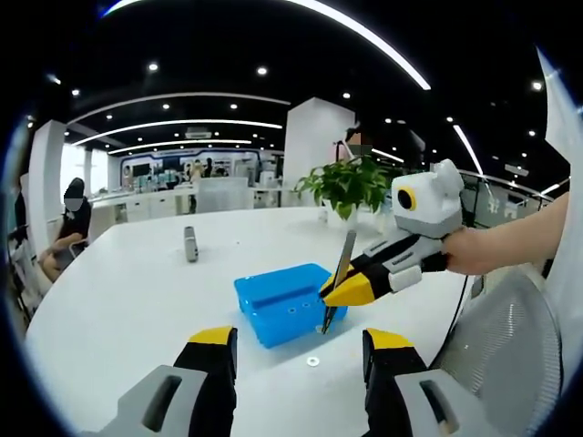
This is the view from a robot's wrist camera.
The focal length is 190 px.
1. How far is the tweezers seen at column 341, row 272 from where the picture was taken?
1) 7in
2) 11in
1
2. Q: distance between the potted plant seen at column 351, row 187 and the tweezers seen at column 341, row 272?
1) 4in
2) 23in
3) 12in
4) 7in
2
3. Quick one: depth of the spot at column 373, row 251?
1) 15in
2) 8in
2
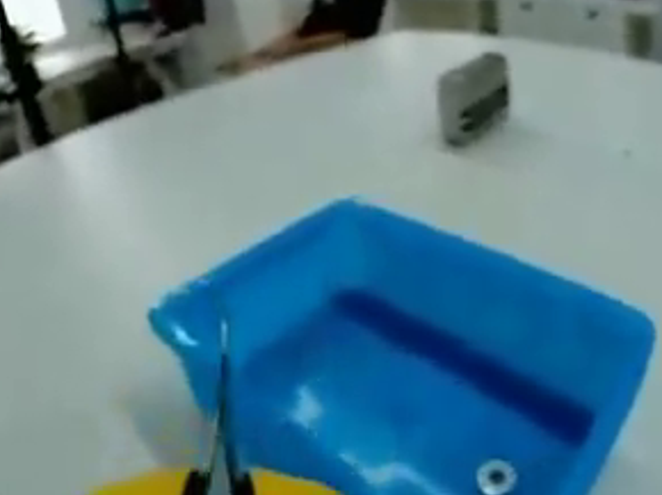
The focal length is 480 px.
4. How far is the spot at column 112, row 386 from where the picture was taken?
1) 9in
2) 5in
1
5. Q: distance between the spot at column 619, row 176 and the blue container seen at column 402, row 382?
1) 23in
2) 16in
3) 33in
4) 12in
4
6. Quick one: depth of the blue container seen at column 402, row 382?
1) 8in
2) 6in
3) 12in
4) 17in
1
